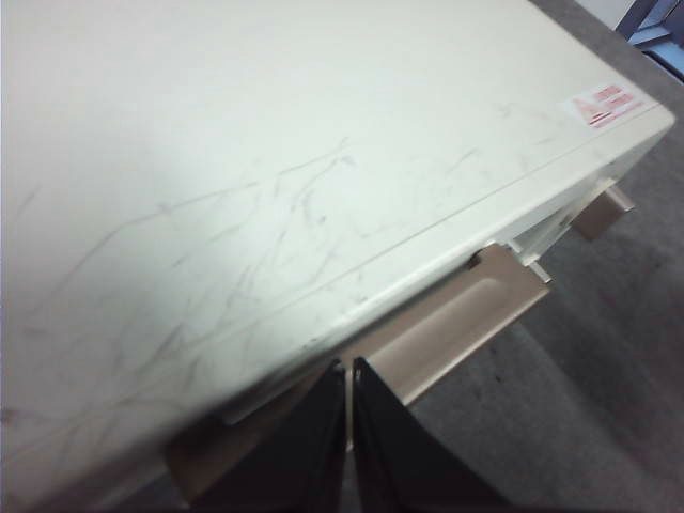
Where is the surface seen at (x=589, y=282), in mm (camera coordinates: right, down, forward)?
(226, 24, 460)

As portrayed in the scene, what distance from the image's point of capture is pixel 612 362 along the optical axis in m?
0.413

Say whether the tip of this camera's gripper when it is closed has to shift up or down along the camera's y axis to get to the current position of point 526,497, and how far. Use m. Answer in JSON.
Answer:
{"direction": "down", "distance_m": 0.136}

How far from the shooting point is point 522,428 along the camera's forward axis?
14.11 inches

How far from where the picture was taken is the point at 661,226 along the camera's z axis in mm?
535

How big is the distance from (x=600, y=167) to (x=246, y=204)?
15.4cm

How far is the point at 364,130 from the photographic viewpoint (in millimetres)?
181

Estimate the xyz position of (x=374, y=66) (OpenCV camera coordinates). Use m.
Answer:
(0.010, -0.080, 0.205)

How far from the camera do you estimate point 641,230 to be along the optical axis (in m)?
0.523

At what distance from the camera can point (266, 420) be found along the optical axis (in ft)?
0.422

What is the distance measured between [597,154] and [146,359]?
194mm

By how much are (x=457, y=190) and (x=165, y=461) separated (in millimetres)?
126

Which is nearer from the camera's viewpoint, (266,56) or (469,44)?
(266,56)

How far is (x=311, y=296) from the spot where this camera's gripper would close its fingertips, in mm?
20

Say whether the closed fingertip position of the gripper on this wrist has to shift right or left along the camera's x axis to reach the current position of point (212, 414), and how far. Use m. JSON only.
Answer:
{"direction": "left", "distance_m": 0.034}

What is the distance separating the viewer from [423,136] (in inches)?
7.38

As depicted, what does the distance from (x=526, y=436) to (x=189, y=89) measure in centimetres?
32.2

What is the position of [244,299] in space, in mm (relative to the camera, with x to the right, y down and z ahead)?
(-29, 12, 131)

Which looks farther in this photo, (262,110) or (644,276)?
(644,276)

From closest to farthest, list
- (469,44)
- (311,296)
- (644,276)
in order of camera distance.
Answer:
(311,296), (469,44), (644,276)

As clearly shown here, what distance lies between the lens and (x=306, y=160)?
165 millimetres

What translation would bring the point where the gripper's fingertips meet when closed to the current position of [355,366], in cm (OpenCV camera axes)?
(0.1, -0.2, -2.1)

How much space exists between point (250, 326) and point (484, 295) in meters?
0.084

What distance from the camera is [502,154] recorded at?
0.193 metres

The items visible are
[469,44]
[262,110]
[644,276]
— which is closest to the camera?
[262,110]

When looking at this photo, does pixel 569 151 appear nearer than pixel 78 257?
No
